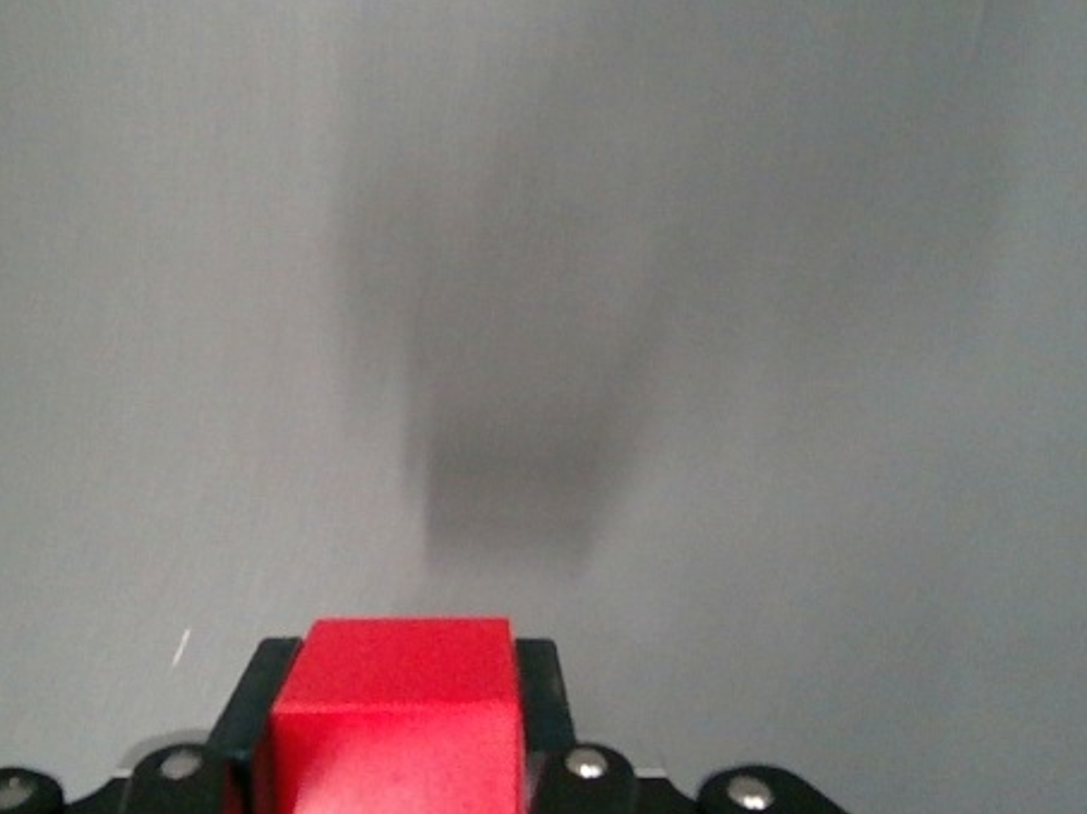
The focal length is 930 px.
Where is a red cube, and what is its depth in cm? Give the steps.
Location: (397, 721)
Edges: (277, 777), (521, 777)
Apparent span = 521 - 277 = 244 px
True span ~ 3.4 cm
Depth = focal length * true span / apparent span = 930 * 3.4 / 244 = 13.0 cm
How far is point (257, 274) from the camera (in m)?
0.207
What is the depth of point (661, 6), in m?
0.195
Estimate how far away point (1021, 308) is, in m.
0.198
